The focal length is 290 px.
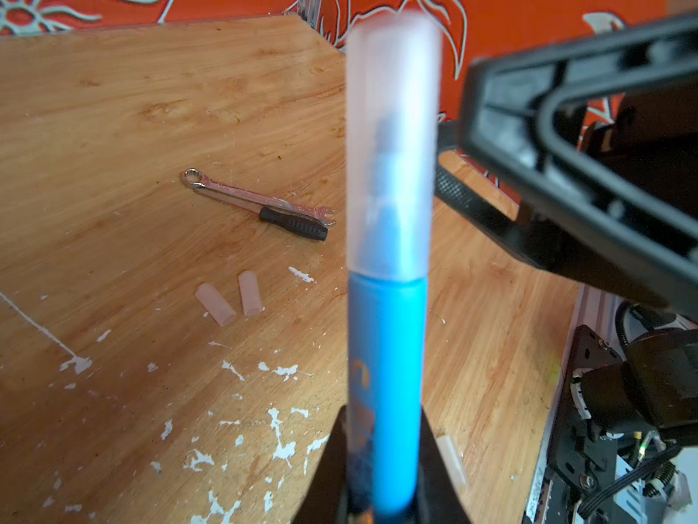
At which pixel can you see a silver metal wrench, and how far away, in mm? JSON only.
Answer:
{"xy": [239, 194], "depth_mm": 337}

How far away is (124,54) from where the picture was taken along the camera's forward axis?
39.7cm

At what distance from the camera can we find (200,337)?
0.857ft

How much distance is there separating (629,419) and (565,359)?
0.087 metres

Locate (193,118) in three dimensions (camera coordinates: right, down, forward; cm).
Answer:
(-19.0, -16.7, 37.8)

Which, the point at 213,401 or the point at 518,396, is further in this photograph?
the point at 518,396

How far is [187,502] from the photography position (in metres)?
0.211

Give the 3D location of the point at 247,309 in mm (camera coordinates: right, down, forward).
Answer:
(-89, 39, 274)

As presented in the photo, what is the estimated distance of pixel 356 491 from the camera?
65 millimetres

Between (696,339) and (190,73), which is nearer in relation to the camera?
(696,339)

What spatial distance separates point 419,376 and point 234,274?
27.0cm

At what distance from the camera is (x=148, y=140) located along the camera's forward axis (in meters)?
0.342

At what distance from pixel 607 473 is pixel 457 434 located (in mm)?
173

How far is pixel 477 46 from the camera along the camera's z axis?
478 mm

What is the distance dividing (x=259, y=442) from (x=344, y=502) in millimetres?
198

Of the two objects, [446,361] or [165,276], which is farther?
[446,361]

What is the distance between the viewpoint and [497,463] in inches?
10.78

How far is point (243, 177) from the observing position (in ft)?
1.162
